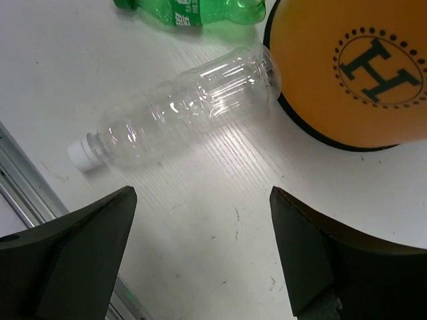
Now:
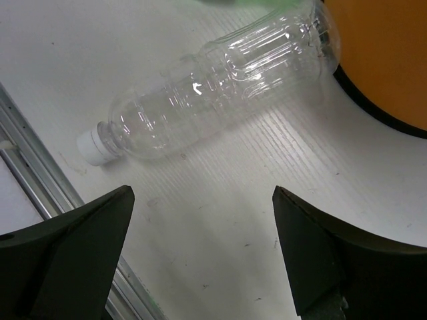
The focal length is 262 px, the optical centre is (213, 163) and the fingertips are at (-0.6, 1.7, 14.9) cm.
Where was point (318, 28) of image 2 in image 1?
[265, 66]
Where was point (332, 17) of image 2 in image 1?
[275, 60]
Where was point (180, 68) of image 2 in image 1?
[161, 91]
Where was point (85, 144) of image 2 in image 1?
[75, 151]
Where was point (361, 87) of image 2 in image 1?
[297, 110]
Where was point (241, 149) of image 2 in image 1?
[207, 157]
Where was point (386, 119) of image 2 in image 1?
[318, 136]
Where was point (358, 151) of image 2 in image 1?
[298, 159]
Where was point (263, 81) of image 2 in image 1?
[225, 103]
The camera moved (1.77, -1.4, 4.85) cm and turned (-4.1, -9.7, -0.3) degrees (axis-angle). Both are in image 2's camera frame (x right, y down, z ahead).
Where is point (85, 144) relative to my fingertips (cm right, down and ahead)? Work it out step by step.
In image 1: (75, 151)
Lens distortion: small
Without the rotation = (75, 151) rotated by (4.1, 9.7, 0.3) degrees = (127, 133)
Shift in x = 127 − 85 = 42 px
Pixels from centre = 127 − 213 = -86 px
Depth = (focal length × move right − pixels from centre × move ahead) ÷ shift = (262 × 1.77 − (-86) × 4.85) ÷ 42 = (463.74 − (-417.1)) ÷ 42 = 880.84 ÷ 42 = 21.0 cm
Right of the camera ≈ -10.4 cm
Down from the camera ≈ -1.6 cm
Offset = (right, down, depth) − fingertips = (-10.4, -1.6, 21.0) − (-0.6, 1.7, 14.9) = (-9.8, -3.3, 6.1) cm
Is that point where the fingertips would close? no
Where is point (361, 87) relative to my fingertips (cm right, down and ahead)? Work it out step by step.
In image 1: (297, 110)
Lens distortion: small
Without the rotation = (297, 110) rotated by (4.1, 9.7, 0.3) degrees = (352, 86)
Shift in x = 352 − 361 = -9 px, too small to triangulate
Depth by eye ≈ 20.8 cm
Right of the camera ≈ 11.9 cm
Down from the camera ≈ -6.2 cm
Offset = (right, down, depth) − fingertips = (11.9, -6.2, 20.8) − (-0.6, 1.7, 14.9) = (12.5, -7.9, 5.9) cm
Is that point where the fingertips would close? no
